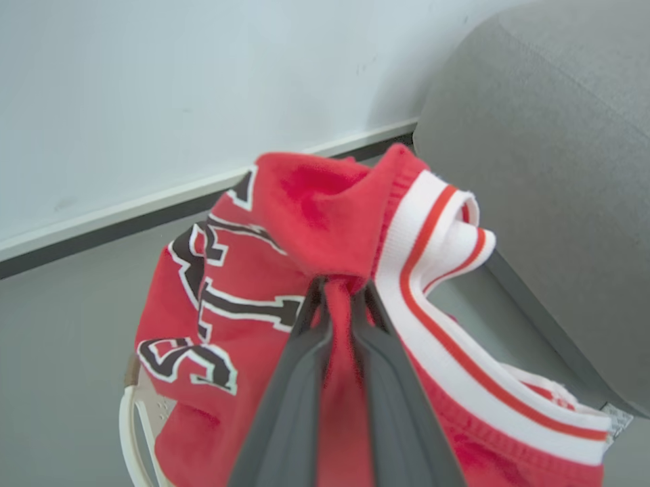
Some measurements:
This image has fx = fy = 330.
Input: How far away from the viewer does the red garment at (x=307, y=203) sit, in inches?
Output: Approx. 4.0in.
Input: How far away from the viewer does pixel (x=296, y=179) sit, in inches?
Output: Approx. 3.9in.
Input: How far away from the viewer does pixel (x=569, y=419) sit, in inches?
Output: Approx. 3.9in.
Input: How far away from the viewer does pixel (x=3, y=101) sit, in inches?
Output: Approx. 13.9in.
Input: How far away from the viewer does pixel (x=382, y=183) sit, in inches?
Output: Approx. 3.9in.
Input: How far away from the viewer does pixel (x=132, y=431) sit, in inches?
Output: Approx. 11.0in.
